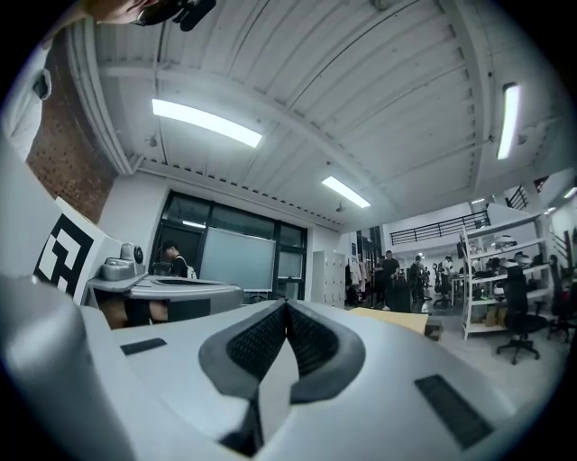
the spot at pixel column 252, row 120 distance to camera: 128 cm
how much farther the spot at pixel column 314, row 238 is than the spot at pixel column 272, row 209: 61 cm
real distance the spot at pixel column 252, row 120 to the spot at pixel column 314, row 238: 295 cm
